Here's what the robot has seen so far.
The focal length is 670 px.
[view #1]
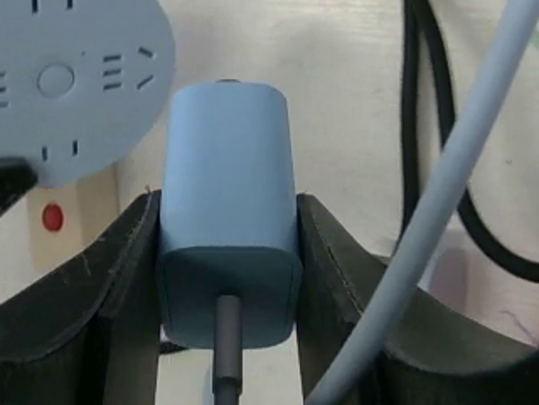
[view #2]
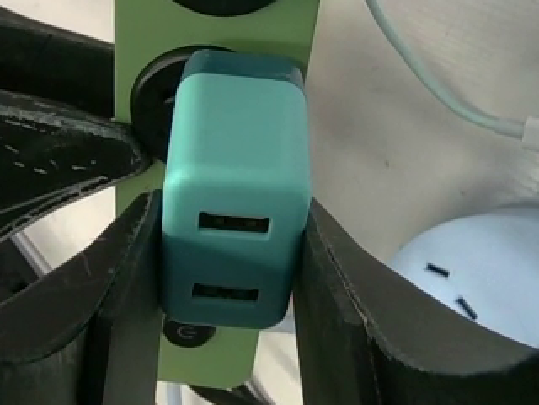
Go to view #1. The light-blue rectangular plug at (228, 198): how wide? It measures about 0.025m.
